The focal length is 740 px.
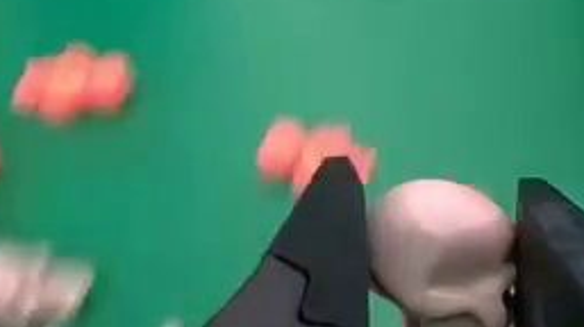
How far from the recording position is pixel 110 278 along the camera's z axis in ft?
0.76

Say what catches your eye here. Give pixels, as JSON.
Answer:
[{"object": "cream figurine", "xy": [446, 271]}]

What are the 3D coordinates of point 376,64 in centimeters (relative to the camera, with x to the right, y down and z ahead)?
(3.1, -3.6, 26.5)

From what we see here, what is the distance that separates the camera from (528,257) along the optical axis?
0.09m

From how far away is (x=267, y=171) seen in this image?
0.24 m

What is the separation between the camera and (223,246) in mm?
235

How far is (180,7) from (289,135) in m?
0.07

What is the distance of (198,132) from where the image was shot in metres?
0.26

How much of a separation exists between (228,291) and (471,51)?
120mm

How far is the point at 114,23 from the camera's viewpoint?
0.28 meters

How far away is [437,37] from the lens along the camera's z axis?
0.27m

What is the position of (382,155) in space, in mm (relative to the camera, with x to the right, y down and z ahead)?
(30, -3, 245)

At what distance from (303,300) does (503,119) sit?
0.19 metres

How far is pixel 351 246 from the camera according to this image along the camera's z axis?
82 millimetres

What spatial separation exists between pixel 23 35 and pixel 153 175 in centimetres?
8.4
